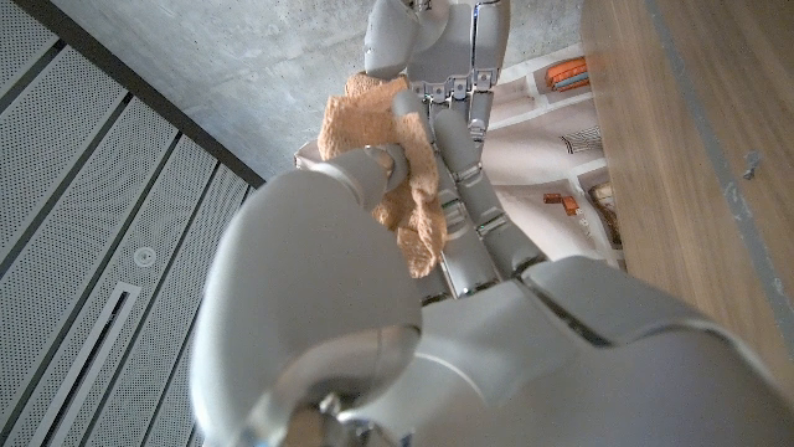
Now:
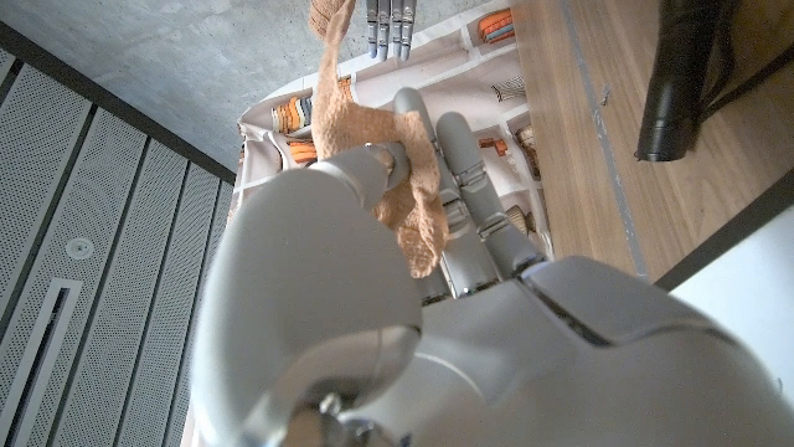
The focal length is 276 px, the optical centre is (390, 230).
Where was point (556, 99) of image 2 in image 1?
[653, 159]
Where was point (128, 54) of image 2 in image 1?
[213, 91]
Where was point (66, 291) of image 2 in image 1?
[126, 294]
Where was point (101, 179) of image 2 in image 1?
[173, 196]
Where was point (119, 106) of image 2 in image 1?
[200, 134]
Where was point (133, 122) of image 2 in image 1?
[208, 148]
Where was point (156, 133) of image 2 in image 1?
[226, 159]
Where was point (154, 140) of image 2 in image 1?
[223, 165]
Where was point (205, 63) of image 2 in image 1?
[274, 101]
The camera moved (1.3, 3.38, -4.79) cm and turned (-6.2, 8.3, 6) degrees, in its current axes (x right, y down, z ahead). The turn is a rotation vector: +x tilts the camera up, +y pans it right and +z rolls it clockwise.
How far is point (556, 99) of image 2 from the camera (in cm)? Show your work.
Match in image 1: (653, 159)
Lens distortion: small, but non-square pixels can throw off triangulation
Estimated depth ≈ 46.1 cm
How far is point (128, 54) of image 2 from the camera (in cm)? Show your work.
Match in image 1: (213, 91)
Lens distortion: small, but non-square pixels can throw off triangulation
Estimated depth ≈ 98.6 cm
